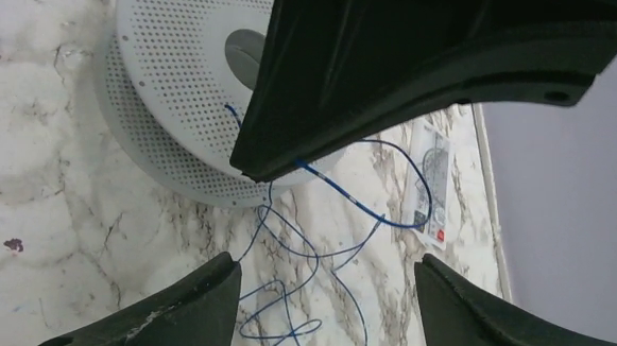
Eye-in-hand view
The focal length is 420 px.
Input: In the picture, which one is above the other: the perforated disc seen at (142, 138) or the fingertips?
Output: the perforated disc seen at (142, 138)
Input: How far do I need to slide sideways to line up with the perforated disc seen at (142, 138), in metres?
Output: left: 0.143 m
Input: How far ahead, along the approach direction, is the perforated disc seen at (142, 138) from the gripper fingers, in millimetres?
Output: 160 mm
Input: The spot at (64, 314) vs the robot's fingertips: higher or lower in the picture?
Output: lower
